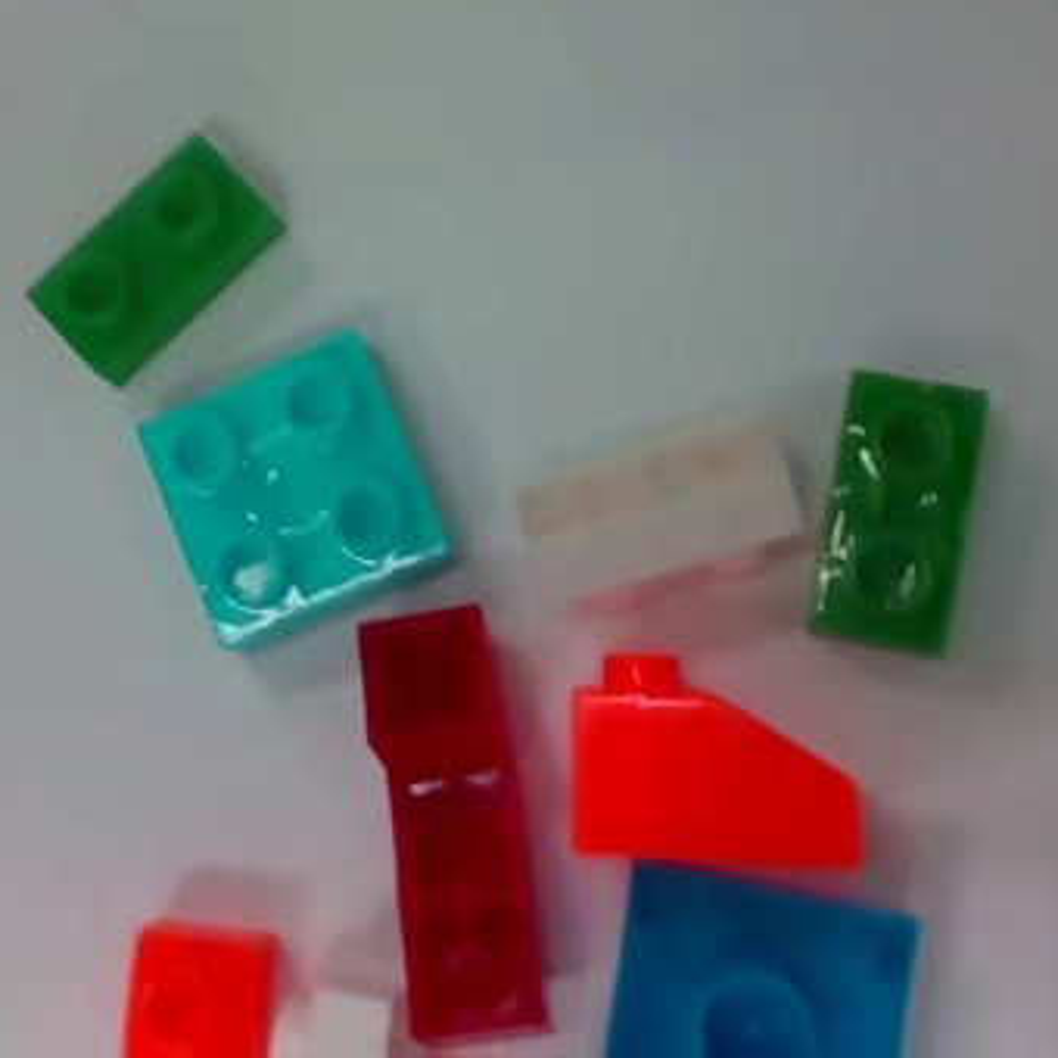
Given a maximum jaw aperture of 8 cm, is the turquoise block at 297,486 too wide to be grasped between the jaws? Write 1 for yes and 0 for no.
0
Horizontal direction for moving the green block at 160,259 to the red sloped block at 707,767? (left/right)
right
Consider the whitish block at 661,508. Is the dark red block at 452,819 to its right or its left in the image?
left
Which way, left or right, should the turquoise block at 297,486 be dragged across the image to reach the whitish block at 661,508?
right
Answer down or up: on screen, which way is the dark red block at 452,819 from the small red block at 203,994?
up
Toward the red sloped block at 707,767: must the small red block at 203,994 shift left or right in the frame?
right
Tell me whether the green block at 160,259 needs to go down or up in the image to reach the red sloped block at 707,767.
down
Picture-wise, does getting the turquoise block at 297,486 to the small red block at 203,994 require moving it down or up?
down
